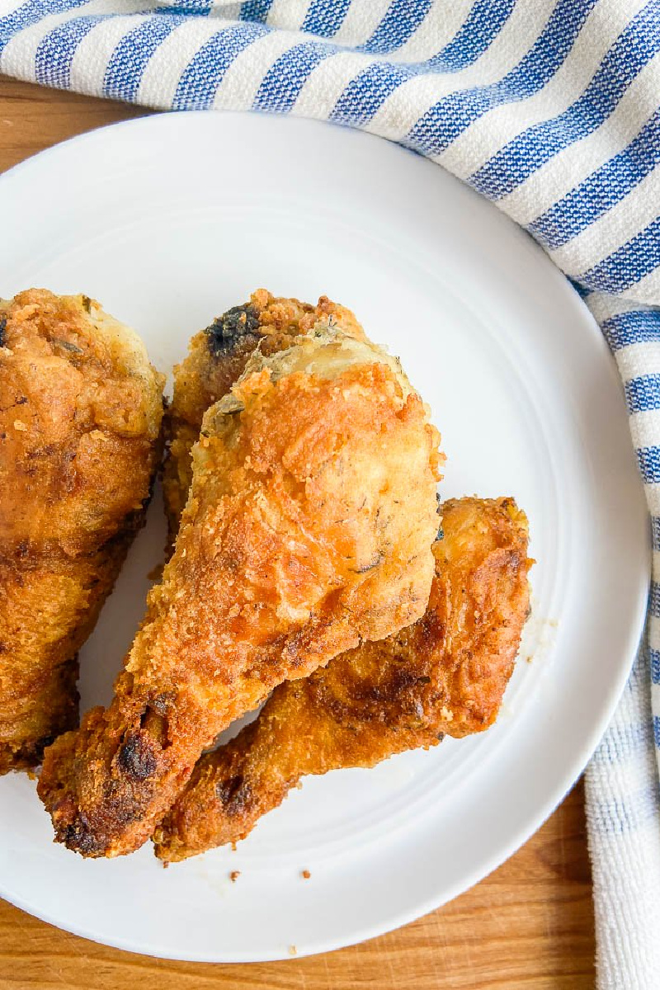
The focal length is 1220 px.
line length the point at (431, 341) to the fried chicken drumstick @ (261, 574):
0.113 m
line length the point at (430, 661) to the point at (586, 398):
0.094 m
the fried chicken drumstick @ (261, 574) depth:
0.275 m
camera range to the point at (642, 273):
0.338 m
